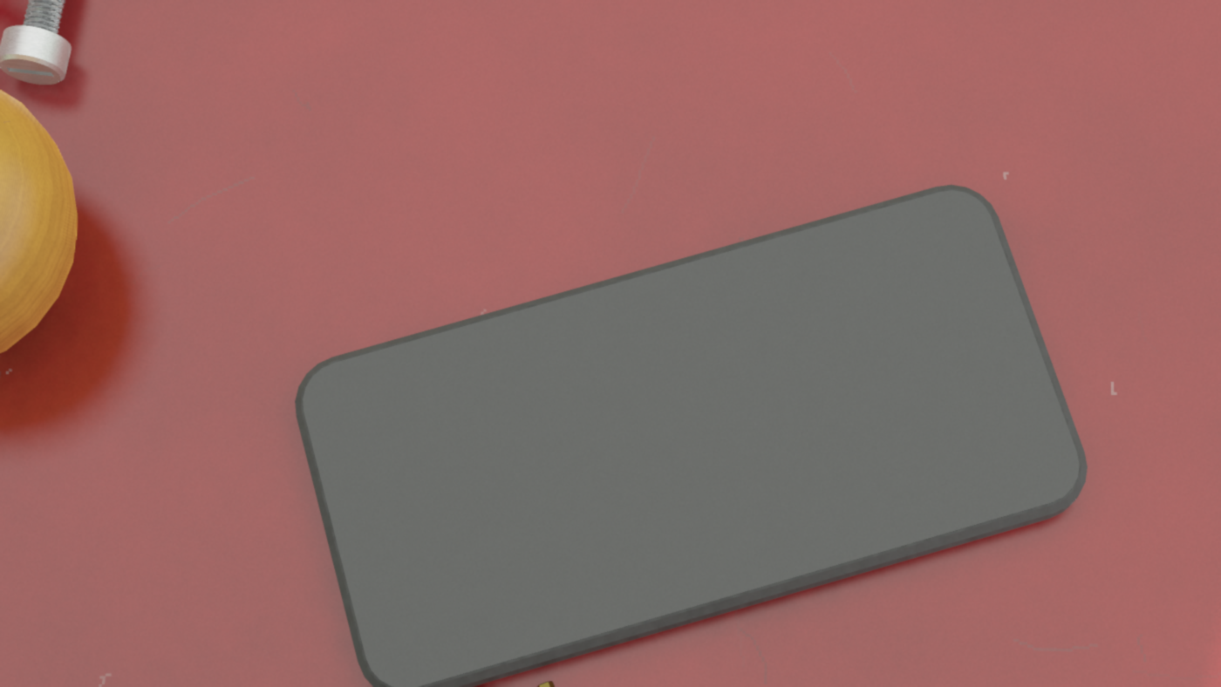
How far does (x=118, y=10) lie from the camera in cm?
49.9

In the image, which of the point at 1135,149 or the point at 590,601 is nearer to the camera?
the point at 590,601

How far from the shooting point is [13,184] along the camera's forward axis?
0.434 metres

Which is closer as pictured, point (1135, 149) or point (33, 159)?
point (33, 159)

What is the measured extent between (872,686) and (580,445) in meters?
0.079

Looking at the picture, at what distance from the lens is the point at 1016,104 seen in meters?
0.485

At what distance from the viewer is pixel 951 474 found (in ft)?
1.481

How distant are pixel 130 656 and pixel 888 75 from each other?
210 millimetres

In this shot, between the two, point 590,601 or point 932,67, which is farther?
point 932,67

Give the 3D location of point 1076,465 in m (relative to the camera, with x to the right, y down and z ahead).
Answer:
(0.097, 0.025, 0.451)

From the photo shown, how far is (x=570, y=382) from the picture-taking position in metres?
0.460

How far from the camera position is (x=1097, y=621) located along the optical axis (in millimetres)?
450

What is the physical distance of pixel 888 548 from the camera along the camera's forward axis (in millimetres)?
447

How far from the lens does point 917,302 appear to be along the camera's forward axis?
463 millimetres

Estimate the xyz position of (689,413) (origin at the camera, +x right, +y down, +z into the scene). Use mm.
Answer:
(17, 15, 457)

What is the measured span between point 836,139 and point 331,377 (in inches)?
4.90
